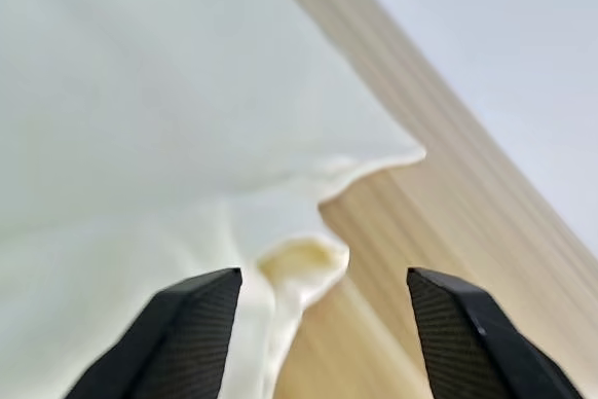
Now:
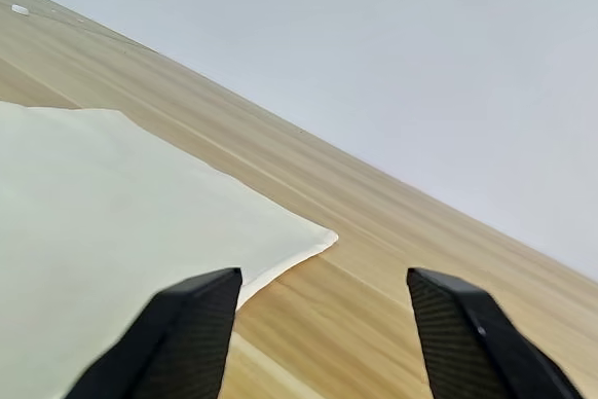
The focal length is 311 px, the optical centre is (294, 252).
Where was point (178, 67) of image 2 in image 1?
out of view
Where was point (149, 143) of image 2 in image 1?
out of view
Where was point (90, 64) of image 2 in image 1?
out of view
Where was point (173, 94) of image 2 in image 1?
out of view
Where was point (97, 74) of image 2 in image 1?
out of view
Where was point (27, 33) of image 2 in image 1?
out of view
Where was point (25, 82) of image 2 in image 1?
out of view
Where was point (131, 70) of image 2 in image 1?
out of view
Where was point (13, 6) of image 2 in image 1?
out of view
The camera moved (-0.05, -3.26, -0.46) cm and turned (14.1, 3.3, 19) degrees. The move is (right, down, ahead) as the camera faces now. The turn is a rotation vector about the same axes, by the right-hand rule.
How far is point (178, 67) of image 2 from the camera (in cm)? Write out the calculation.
In image 1: out of view, so can't triangulate
Estimated depth ≈ 57.2 cm
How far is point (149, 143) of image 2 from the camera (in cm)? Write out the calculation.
In image 1: out of view, so can't triangulate
Estimated depth ≈ 34.2 cm
